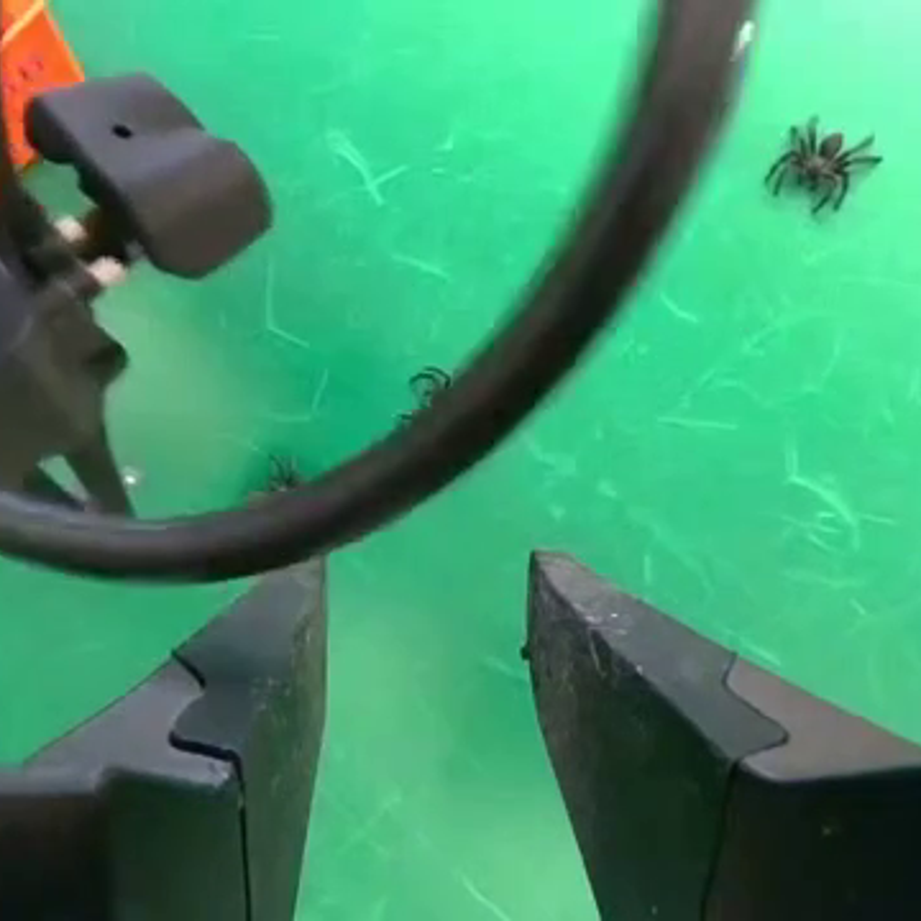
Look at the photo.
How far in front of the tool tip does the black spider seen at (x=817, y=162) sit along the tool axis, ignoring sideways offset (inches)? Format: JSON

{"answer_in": 7.5}

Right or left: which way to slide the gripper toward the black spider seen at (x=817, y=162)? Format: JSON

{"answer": "right"}

